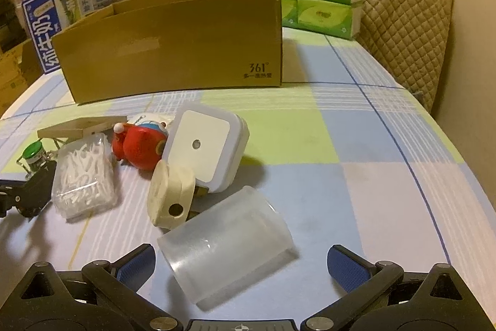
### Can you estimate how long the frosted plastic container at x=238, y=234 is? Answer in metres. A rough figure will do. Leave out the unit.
0.08

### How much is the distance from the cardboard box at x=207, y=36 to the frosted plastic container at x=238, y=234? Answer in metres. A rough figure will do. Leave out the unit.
0.25

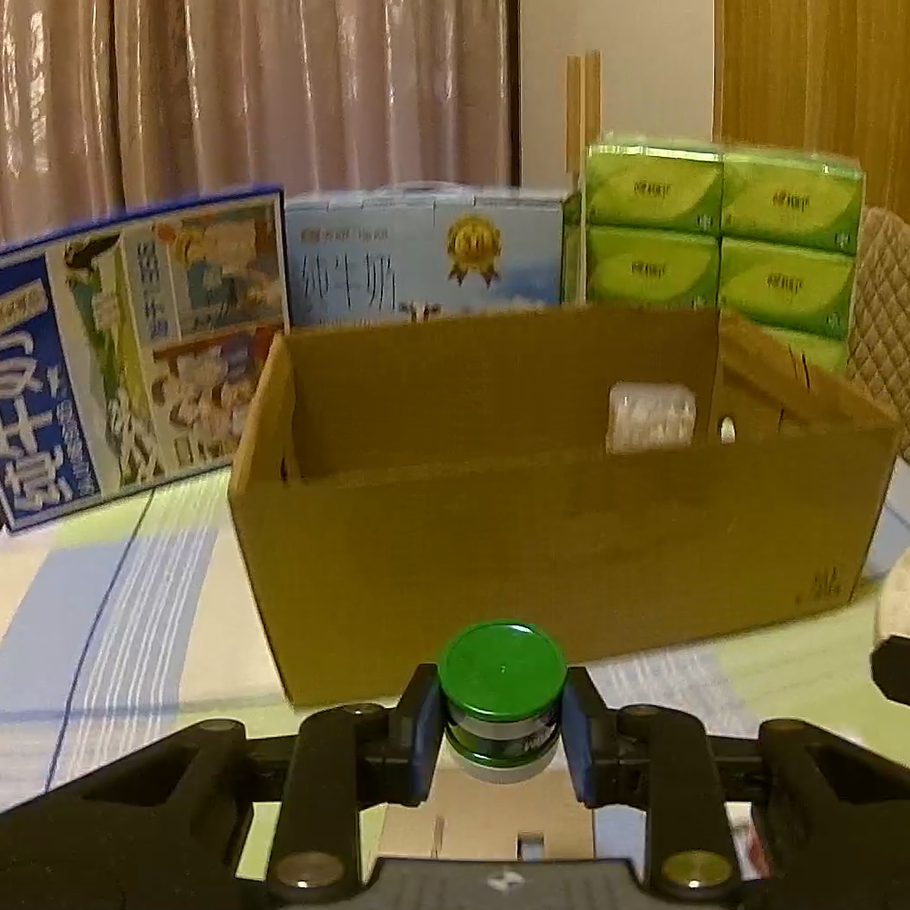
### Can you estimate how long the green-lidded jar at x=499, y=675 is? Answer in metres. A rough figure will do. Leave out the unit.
0.04

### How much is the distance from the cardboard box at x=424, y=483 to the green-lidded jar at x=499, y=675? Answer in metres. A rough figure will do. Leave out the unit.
0.13

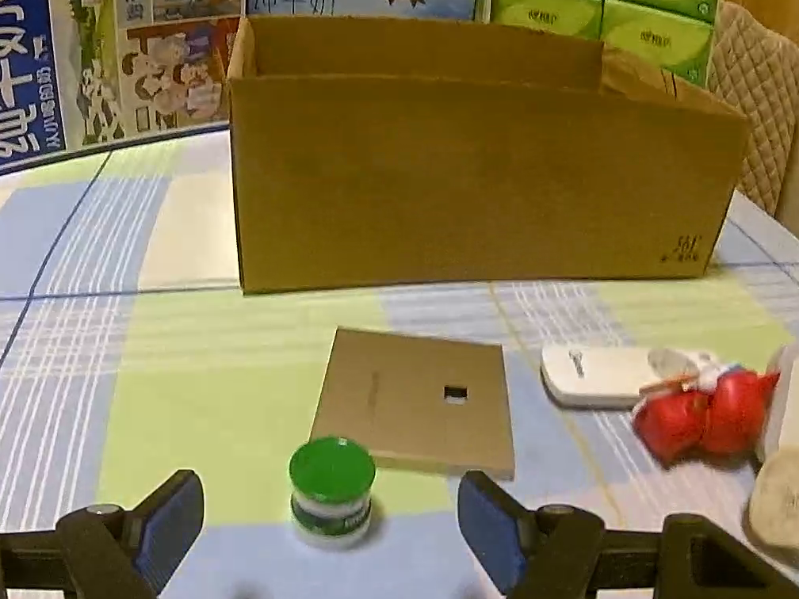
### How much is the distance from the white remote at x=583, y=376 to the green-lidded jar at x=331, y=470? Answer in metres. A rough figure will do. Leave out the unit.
0.14

